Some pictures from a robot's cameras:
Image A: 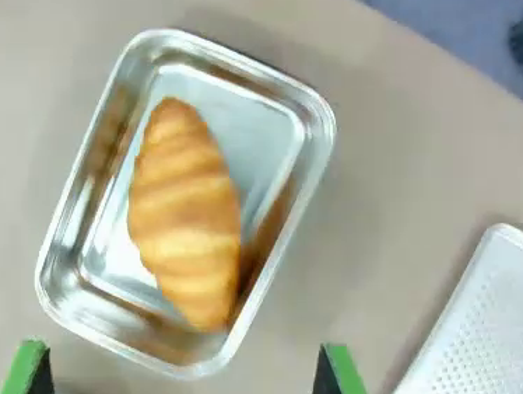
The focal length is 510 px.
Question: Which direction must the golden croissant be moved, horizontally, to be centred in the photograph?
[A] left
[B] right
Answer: [B] right

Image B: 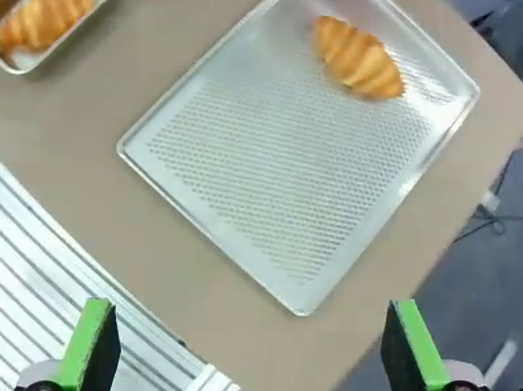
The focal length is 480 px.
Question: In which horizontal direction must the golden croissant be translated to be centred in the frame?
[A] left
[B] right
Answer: [A] left

